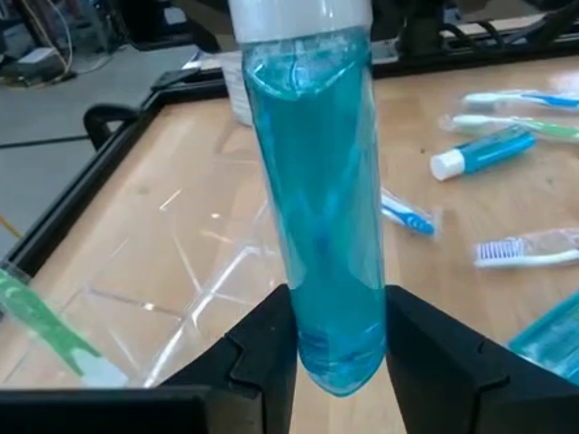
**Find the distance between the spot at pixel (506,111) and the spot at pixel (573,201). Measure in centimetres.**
14.8

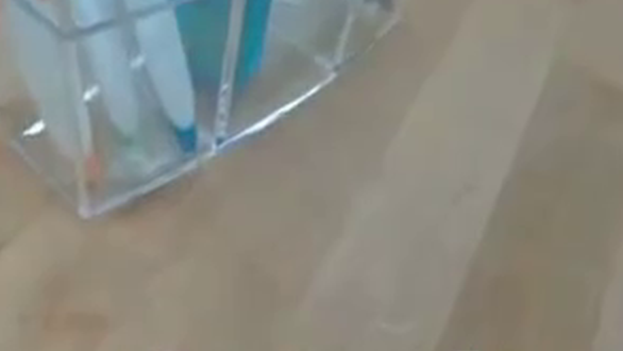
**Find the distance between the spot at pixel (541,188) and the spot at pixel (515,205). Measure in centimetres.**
1.6

